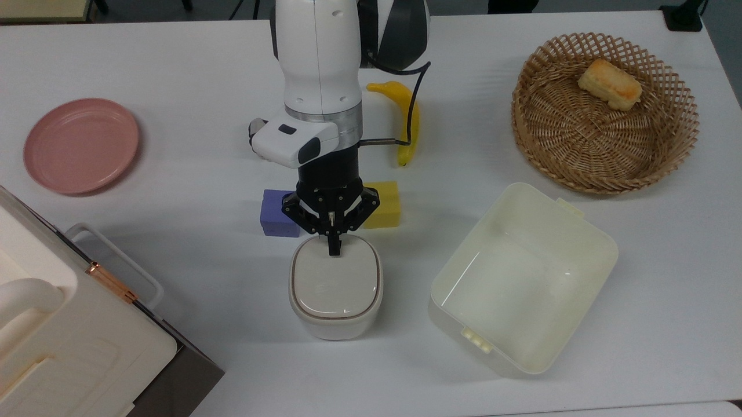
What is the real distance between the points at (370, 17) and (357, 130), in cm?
12.5
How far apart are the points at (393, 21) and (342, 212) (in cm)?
23.6
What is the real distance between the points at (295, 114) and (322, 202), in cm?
12.8
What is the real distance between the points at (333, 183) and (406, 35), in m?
0.187
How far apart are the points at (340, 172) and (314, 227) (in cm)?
10.5
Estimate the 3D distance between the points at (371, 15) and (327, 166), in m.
0.174
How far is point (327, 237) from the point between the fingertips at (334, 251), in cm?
3.3
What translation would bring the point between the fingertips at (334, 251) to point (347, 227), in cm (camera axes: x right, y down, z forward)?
2.0, -3.4, -3.8
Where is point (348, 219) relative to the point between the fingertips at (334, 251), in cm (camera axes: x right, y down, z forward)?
2.1, -4.4, -3.1
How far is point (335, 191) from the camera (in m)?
0.643
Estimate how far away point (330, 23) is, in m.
0.492
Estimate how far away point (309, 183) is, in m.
0.610
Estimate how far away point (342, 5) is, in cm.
49.1
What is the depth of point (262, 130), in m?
0.558
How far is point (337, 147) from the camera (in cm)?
57.1
